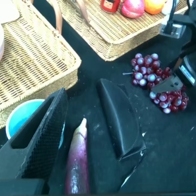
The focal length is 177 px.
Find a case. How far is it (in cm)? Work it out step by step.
Location: (118, 117)
Edges: (111, 81), (132, 154)
Size in pixels = √((132 - 111)² + (154 - 81)²) = 76 px
Real size ≈ 16.5 cm
Depth = focal length · real size / size in pixels = 177 · 16.5 / 76 = 38.4 cm
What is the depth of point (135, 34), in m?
0.447
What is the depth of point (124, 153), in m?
0.329
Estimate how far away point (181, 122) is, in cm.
43.9
